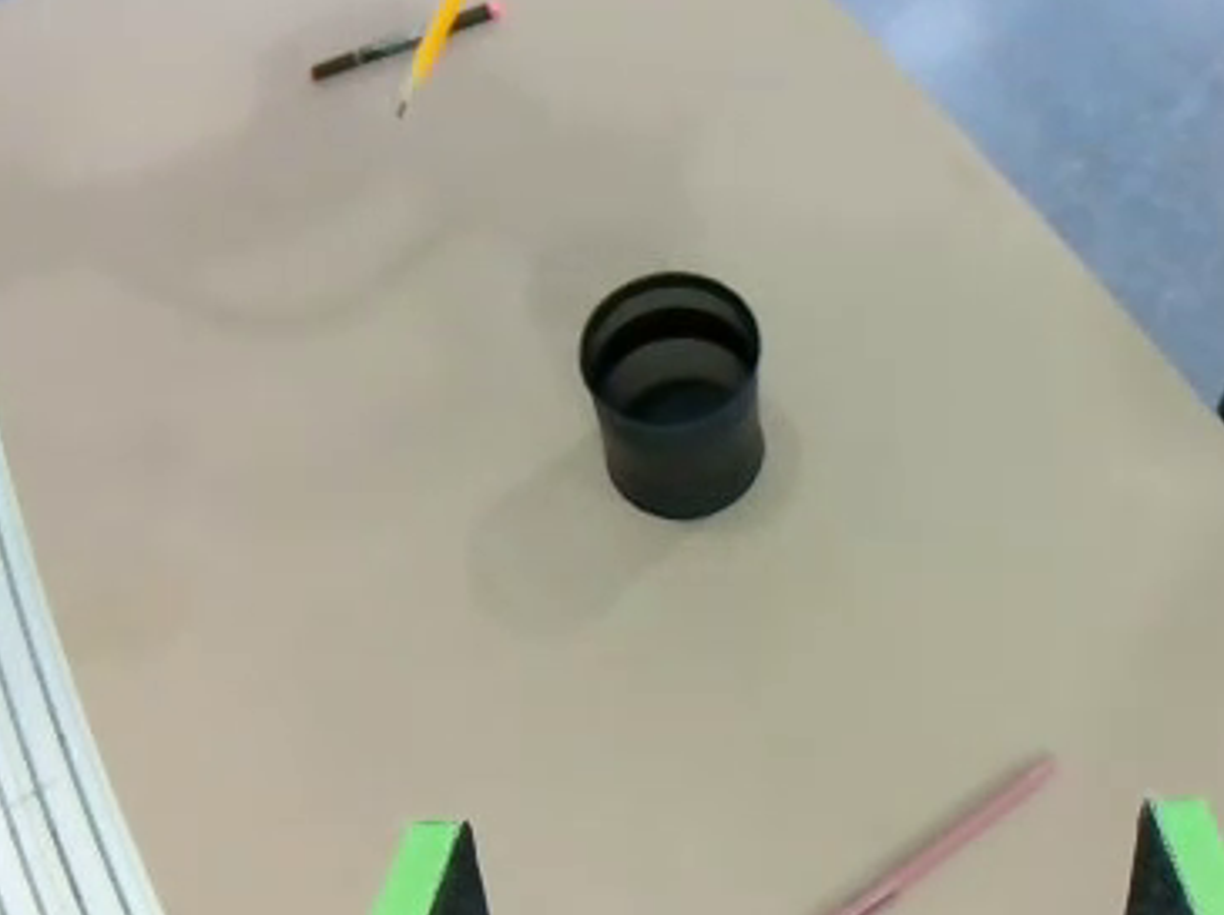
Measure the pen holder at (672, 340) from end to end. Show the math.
Physical size ≈ 12.0 cm
Opposite edges: (667, 273), (676, 517)
Size in pixels = √((676 - 667)² + (517 - 273)²) = 244 px
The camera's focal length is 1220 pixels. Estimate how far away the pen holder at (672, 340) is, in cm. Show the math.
Depth = focal length × physical size / size in pixels = 1220 × 12.0 / 244 = 60.0 cm
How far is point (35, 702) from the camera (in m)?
0.695
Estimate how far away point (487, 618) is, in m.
0.587
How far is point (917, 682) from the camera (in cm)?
57.4
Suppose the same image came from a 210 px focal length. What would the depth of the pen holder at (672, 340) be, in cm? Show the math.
Depth = focal length × physical size / size in pixels = 210 × 12.0 / 244 = 10.3 cm
